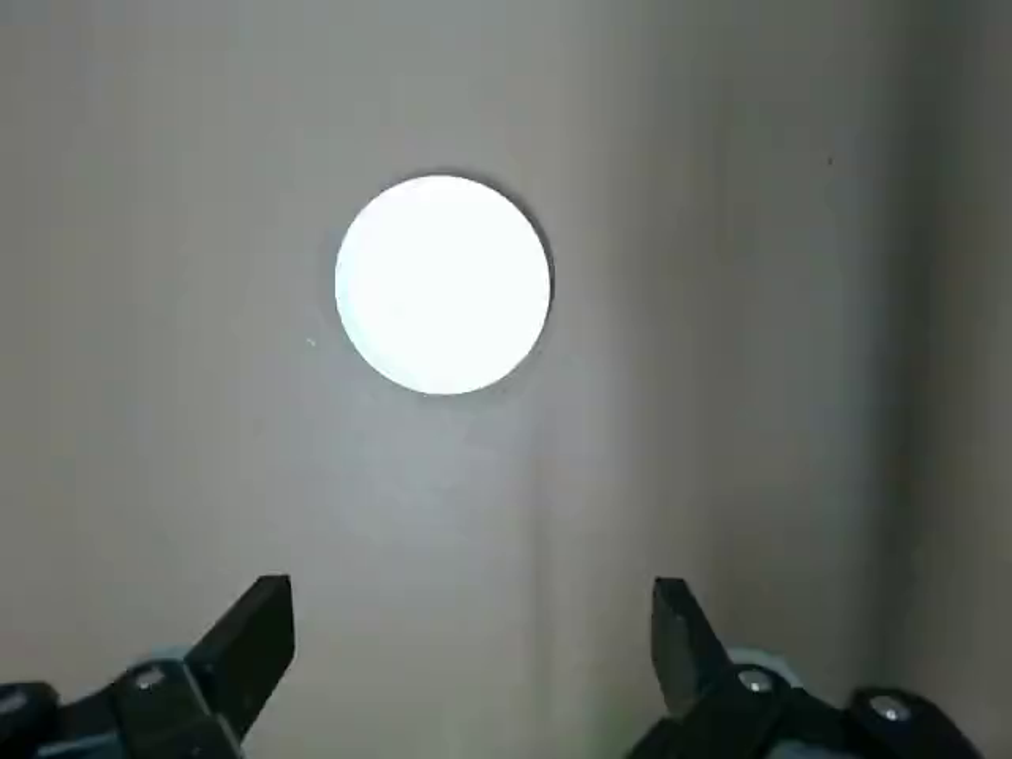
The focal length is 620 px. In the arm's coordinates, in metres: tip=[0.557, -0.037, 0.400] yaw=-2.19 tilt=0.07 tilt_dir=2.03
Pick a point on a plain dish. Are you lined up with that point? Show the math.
Plain dish: at (445, 285)
Spot straight below the gripper: (521, 362)
Gap right in the picture ≈ -0.067 m
Gap up in the picture ≈ 0.066 m
Picture right, in the arm's axes = (cos(yaw), sin(yaw)) = (cos(-2.19), sin(-2.19)) = (-0.580, -0.814)
Picture up, in the arm's axes = (-sin(yaw), cos(yaw)) = (0.814, -0.580)
Move = gap right × picture right + gap up × picture up = -0.067 × (-0.580, -0.814) + 0.066 × (0.814, -0.580) = (0.093, 0.016) m
New position = tip + move = (0.557, -0.037) + (0.093, 0.016) = (0.650, -0.021) m
Distance to move = √(0.093² + 0.016²) = 0.094 m
Lined up (within 0.02 m)? 0.094 ≥ 0.02, so no
